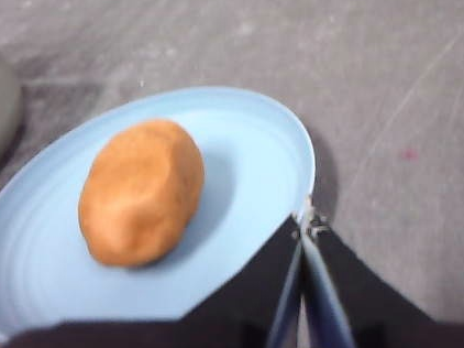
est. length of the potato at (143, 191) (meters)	0.088
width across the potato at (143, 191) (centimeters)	5.8
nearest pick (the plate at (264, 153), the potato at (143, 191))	potato
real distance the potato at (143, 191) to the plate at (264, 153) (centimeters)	9.7
